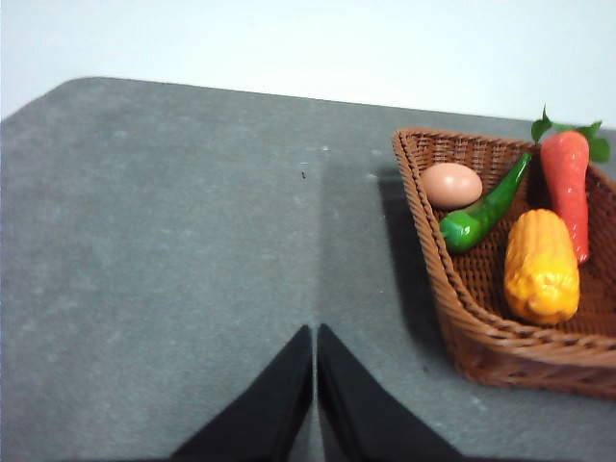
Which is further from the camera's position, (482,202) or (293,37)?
(293,37)

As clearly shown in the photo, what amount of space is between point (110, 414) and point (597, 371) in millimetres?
255

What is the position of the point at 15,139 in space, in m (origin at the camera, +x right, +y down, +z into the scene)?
(-0.318, -0.098, 0.466)

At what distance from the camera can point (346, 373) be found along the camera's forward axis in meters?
0.091

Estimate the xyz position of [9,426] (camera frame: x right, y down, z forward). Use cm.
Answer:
(-14.8, 9.4, 21.0)

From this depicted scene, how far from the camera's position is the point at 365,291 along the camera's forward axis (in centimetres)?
32.6

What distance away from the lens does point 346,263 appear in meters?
0.353

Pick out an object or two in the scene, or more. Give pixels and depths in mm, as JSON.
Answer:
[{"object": "egg", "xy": [451, 186], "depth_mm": 401}, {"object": "carrot", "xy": [568, 188], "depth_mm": 393}, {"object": "corn", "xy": [541, 267], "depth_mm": 276}, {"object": "basket", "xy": [452, 290], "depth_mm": 237}, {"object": "green pepper", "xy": [481, 215], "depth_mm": 361}]

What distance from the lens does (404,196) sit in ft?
1.517

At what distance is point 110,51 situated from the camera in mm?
653

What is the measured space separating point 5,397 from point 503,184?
0.407 m

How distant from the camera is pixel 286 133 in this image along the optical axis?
572 mm

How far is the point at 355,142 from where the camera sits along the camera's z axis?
0.574 m

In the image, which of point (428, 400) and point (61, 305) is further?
point (61, 305)

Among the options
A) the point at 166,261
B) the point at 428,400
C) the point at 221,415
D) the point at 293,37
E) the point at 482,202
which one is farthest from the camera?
the point at 293,37

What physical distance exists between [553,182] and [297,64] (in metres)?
0.423

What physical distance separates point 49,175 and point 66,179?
0.018 m

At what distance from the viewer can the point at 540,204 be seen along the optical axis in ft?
1.451
